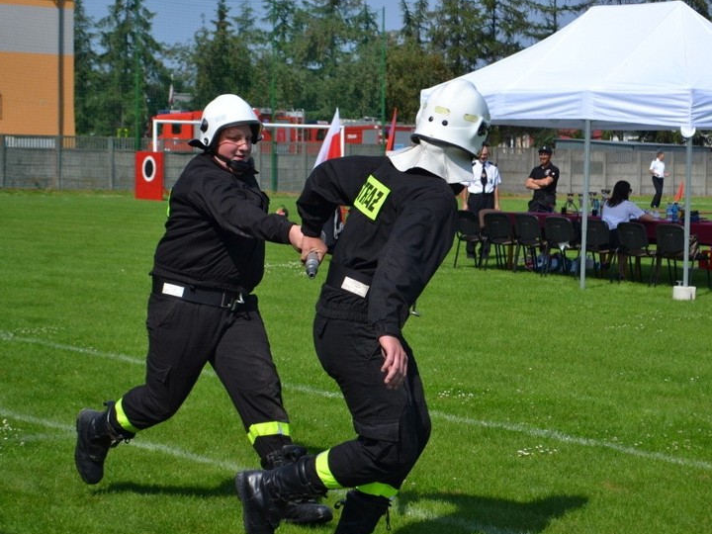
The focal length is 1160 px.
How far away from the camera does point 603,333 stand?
39.3ft

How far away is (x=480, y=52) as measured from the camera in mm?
63437

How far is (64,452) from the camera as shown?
6.90 meters

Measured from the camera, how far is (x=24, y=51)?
1782 inches

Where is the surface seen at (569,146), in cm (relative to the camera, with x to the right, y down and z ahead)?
(943, -532, 5106)

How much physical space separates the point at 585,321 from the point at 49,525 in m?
8.36

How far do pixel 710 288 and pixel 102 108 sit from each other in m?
29.8

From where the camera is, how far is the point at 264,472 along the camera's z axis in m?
4.84

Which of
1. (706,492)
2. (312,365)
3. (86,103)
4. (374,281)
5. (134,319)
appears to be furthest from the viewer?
(86,103)

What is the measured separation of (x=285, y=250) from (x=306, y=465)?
56.9 feet

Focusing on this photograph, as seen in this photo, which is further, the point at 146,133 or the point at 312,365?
the point at 146,133

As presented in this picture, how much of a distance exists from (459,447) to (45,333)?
5453 mm

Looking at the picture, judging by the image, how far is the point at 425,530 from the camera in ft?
18.1

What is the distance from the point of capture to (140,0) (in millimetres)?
40465

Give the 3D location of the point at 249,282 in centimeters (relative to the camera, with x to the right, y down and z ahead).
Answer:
(-52, 8, 573)

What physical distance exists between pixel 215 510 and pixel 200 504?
120mm

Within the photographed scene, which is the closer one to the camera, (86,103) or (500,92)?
(500,92)

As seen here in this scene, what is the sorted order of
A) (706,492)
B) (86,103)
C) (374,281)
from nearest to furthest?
(374,281) < (706,492) < (86,103)

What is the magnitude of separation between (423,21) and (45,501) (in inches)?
2502

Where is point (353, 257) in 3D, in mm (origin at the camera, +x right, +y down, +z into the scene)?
(-10, -37, 4525)

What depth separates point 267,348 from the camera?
5.68 metres

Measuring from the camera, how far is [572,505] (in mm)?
5952

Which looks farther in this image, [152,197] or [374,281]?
[152,197]
